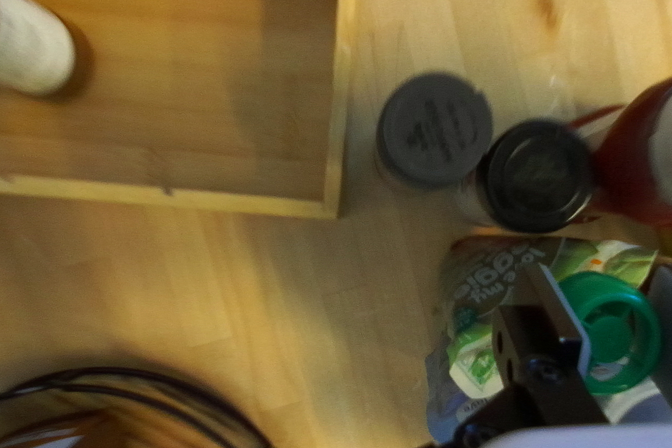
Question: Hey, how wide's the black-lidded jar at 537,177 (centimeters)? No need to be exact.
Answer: about 4 centimeters

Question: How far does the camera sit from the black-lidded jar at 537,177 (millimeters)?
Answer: about 219 millimeters

